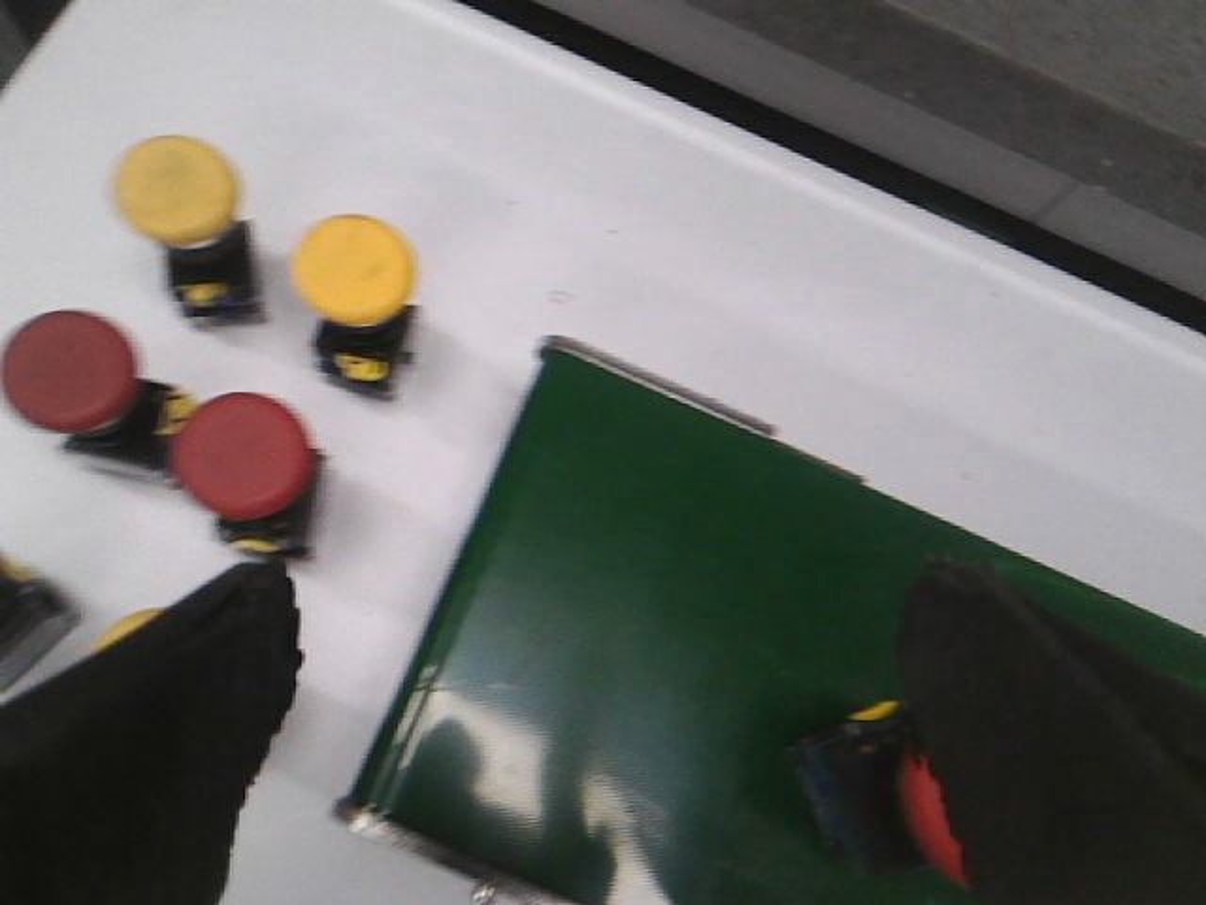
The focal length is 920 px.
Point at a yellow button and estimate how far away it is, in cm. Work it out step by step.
Location: (178, 187)
Opposite edges: (177, 136), (177, 246)
Size in pixels = 246 − 136 = 110 px
Physical size ≈ 3.5 cm
Distance = focal length × physical size / size in pixels = 920 × 3.5 / 110 = 29.3 cm
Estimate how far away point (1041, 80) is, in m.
0.335
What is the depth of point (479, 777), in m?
0.252
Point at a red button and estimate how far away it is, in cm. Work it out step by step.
Location: (68, 362)
Opposite edges: (69, 312), (69, 430)
Size in pixels = 430 − 312 = 118 px
Physical size ≈ 3.5 cm
Distance = focal length × physical size / size in pixels = 920 × 3.5 / 118 = 27.3 cm
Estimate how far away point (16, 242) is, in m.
0.347
